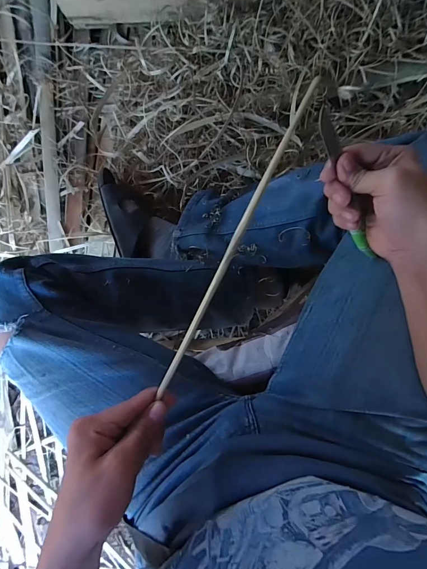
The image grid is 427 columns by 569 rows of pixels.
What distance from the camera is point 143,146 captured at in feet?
1.941

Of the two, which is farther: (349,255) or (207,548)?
(349,255)

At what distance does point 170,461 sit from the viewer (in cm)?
35.9

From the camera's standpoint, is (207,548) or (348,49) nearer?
(207,548)

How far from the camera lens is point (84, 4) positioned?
1.802 feet

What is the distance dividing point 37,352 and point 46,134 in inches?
18.78

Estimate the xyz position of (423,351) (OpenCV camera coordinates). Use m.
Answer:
(0.204, 0.065, 0.320)

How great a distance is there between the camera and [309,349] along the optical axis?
382 millimetres

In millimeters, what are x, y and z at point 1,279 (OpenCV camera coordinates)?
(-285, -8, 406)

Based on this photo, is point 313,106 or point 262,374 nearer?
point 262,374

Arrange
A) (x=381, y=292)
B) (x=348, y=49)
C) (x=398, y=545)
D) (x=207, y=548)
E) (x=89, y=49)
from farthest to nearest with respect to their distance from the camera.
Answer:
(x=89, y=49) → (x=348, y=49) → (x=381, y=292) → (x=207, y=548) → (x=398, y=545)

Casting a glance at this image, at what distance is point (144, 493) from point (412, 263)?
368 millimetres

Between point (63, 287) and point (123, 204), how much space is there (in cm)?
21.6

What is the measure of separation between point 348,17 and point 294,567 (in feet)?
2.337

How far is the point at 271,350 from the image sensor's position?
458mm

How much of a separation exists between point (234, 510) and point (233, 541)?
2.0 centimetres

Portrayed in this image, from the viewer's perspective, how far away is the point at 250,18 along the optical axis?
20.69 inches

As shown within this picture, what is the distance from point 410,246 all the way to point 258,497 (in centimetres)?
25.2

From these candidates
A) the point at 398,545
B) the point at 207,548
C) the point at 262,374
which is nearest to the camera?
the point at 398,545

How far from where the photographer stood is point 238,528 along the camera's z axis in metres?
0.263

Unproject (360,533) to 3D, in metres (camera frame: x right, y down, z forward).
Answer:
(0.100, 0.171, 0.226)

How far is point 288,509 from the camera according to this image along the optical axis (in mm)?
264

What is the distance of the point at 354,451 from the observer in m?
0.332
